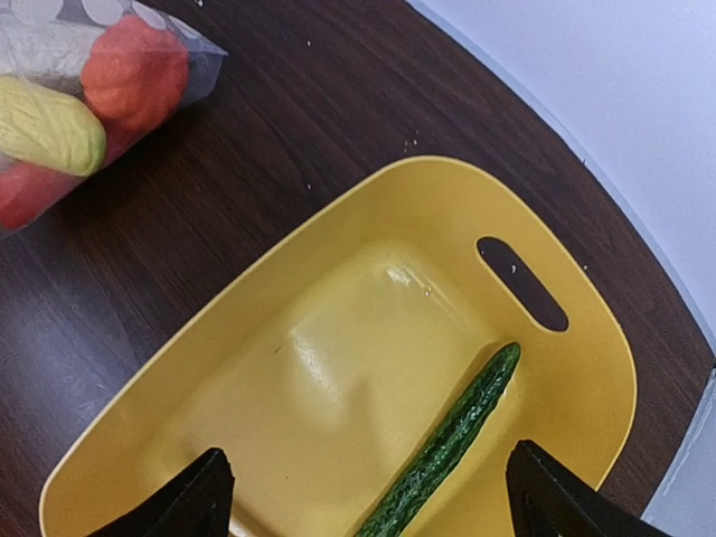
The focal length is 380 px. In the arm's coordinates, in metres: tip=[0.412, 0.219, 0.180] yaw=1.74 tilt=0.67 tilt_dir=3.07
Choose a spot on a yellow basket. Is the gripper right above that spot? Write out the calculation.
Yellow basket: at (319, 369)
Going straight down, the gripper lands at: (326, 399)
Error right in the picture ≈ -0.004 m
Error up in the picture ≈ 0.022 m
Picture right, in the arm's axes = (cos(yaw), sin(yaw)) = (cos(1.74), sin(1.74)) = (-0.168, 0.986)
Picture up, in the arm's axes = (-sin(yaw), cos(yaw)) = (-0.986, -0.168)
Move = error right × picture right + error up × picture up = -0.004 × (-0.168, 0.986) + 0.022 × (-0.986, -0.168) = (-0.021, -0.008) m
Goal = tip + move = (0.412, 0.219) + (-0.021, -0.008) = (0.391, 0.211) m
Distance to move = √((-0.021)² + (-0.008)²) = 0.022 m
Lined up (within 0.02 m)? 0.022 ≥ 0.02, so no
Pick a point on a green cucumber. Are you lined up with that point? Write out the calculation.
Green cucumber: at (445, 446)
Going straight down, the gripper lands at: (326, 399)
Error right in the picture ≈ 0.079 m
Error up in the picture ≈ -0.036 m
Picture right, in the arm's axes = (cos(yaw), sin(yaw)) = (cos(1.74), sin(1.74)) = (-0.168, 0.986)
Picture up, in the arm's axes = (-sin(yaw), cos(yaw)) = (-0.986, -0.168)
Move = error right × picture right + error up × picture up = 0.079 × (-0.168, 0.986) + (-0.036) × (-0.986, -0.168) = (0.022, 0.084) m
Goal = tip + move = (0.412, 0.219) + (0.022, 0.084) = (0.434, 0.303) m
Distance to move = √(0.022² + 0.084²) = 0.087 m
Lined up (within 0.02 m)? 0.087 ≥ 0.02, so no
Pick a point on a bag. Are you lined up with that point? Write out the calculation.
Bag: at (95, 72)
Going straight down, the gripper lands at: (326, 399)
Error right in the picture ≈ -0.153 m
Error up in the picture ≈ 0.187 m
Picture right, in the arm's axes = (cos(yaw), sin(yaw)) = (cos(1.74), sin(1.74)) = (-0.168, 0.986)
Picture up, in the arm's axes = (-sin(yaw), cos(yaw)) = (-0.986, -0.168)
Move = error right × picture right + error up × picture up = -0.153 × (-0.168, 0.986) + 0.187 × (-0.986, -0.168) = (-0.159, -0.182) m
Goal = tip + move = (0.412, 0.219) + (-0.159, -0.182) = (0.253, 0.037) m
Distance to move = √((-0.159)² + (-0.182)²) = 0.242 m
Lined up (within 0.02 m)? 0.242 ≥ 0.02, so no
